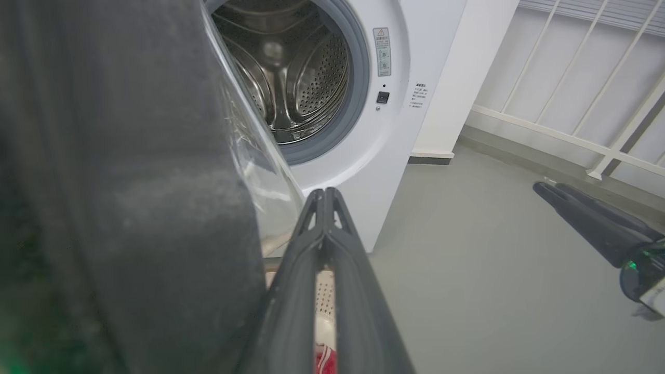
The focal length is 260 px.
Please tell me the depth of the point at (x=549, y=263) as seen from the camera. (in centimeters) Roughly 88.8 cm
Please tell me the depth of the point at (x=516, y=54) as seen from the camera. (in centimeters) Roughly 151.3 cm
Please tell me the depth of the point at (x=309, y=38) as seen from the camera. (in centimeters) Roughly 76.0 cm
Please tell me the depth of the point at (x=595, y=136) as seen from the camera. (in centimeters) Roughly 140.2 cm
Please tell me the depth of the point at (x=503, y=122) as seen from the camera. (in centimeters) Roughly 172.8 cm
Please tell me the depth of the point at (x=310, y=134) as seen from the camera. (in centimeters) Roughly 56.6 cm
